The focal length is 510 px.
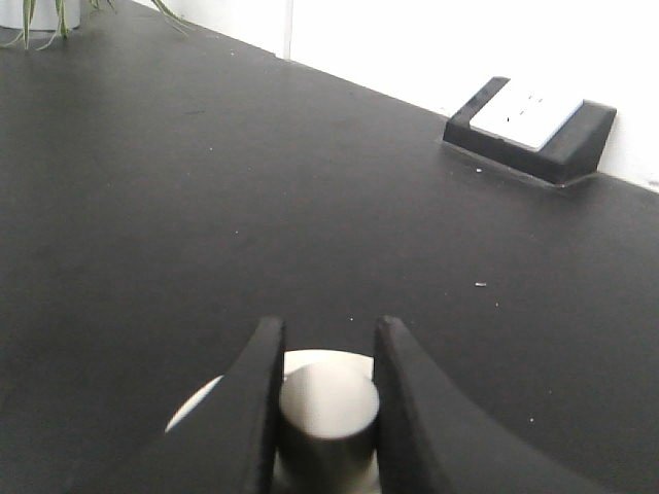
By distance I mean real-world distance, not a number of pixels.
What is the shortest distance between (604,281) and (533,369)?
0.129 m

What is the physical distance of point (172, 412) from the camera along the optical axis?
229 mm

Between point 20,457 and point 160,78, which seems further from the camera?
point 160,78

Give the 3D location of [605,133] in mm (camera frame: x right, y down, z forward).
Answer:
(295, -107, 542)

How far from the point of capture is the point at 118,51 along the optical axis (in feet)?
2.731

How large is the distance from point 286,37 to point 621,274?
72.8cm

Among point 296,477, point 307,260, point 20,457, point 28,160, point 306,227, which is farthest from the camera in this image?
point 28,160

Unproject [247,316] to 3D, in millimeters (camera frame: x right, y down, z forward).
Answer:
(-46, 48, 290)

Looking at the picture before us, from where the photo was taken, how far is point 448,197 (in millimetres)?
465

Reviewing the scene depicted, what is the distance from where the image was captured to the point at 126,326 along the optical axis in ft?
0.896

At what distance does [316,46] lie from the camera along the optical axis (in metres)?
0.876

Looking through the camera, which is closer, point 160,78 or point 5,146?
point 5,146

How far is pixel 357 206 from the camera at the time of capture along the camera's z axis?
430 mm

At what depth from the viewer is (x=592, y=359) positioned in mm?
288

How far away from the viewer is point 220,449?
7.6 cm

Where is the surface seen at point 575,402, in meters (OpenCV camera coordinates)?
(0.124, 0.086, 0.258)

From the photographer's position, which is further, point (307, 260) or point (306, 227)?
point (306, 227)

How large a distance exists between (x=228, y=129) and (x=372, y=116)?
0.199 m

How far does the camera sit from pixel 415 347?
0.104 meters

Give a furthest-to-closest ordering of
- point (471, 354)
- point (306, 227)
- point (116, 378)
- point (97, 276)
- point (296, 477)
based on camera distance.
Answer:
point (306, 227), point (97, 276), point (471, 354), point (116, 378), point (296, 477)

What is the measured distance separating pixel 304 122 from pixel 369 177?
0.168 m

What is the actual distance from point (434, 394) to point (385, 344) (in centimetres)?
2.1

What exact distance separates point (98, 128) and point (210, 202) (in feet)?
0.675
